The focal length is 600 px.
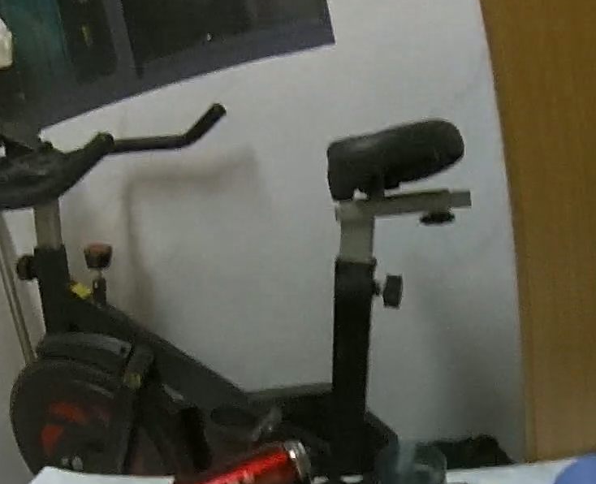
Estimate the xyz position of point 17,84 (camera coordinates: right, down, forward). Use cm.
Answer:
(-69.0, -42.5, 136.3)

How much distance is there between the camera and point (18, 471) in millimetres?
1251

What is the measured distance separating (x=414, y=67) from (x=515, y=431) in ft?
2.608

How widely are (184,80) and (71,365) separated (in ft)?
1.934

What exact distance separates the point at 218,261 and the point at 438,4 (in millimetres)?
665

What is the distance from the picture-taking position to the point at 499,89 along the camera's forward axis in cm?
49.5

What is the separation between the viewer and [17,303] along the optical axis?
1375 millimetres

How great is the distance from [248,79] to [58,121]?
0.502m

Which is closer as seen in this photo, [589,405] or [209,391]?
[589,405]

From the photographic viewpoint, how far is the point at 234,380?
4.324 ft

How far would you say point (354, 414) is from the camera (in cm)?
95.2

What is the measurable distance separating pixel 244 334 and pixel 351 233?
1.611 ft

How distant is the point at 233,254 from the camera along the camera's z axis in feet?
4.081

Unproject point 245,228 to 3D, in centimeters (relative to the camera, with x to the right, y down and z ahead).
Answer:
(-10.5, -2.9, 122.3)

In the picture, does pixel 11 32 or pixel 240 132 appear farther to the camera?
pixel 11 32

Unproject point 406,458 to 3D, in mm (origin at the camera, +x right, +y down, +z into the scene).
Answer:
(95, 189, 503)

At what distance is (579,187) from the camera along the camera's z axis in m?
0.501

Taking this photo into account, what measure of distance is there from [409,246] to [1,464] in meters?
1.024

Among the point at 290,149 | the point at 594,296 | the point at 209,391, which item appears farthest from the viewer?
the point at 290,149

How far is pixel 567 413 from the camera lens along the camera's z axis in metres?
0.562

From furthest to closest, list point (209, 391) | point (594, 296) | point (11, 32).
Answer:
point (11, 32) → point (209, 391) → point (594, 296)

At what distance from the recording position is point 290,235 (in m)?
1.199
